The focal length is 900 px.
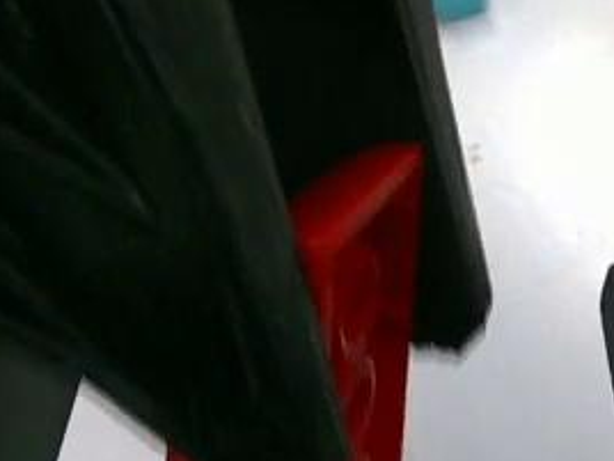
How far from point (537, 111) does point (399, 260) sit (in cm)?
26.8

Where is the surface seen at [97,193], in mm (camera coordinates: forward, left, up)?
(90, 20, 4)

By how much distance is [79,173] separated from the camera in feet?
0.294

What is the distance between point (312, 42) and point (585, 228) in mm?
253

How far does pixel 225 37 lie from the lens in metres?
0.084

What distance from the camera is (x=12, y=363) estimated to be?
12.6 cm

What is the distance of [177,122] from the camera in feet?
0.269

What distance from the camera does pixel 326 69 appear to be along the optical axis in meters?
0.122

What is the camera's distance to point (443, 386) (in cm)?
36.0

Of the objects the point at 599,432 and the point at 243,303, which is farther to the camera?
the point at 599,432

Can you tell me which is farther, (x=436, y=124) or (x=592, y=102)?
(x=592, y=102)

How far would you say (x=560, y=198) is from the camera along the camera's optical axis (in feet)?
1.171

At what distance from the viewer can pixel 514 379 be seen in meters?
0.347

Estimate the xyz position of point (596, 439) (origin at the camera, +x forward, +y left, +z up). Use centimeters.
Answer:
(32.7, -10.6, -7.6)

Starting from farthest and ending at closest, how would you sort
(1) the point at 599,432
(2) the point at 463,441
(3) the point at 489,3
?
(3) the point at 489,3
(2) the point at 463,441
(1) the point at 599,432

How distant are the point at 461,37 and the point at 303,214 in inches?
12.32

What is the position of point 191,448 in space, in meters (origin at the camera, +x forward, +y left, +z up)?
(0.099, 0.012, -0.023)

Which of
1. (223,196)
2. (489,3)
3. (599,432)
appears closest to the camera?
(223,196)

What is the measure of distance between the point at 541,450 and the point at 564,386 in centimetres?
2.5

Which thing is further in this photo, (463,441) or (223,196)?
(463,441)

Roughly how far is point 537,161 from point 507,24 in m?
0.067

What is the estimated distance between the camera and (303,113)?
0.414 ft

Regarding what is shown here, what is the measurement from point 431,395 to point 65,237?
28.6 cm
